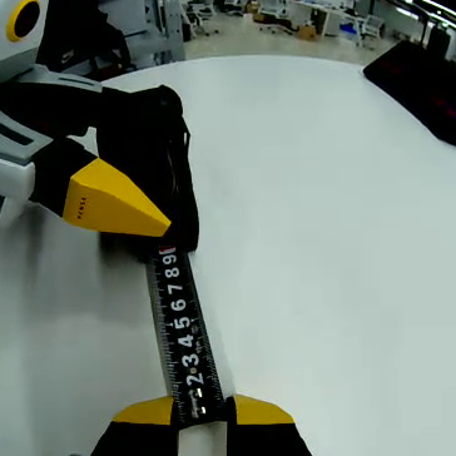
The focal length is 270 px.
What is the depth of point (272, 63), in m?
0.314
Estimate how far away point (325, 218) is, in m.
0.170
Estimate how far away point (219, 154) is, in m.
0.206
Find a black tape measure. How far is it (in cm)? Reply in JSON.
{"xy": [182, 333], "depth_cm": 11.5}
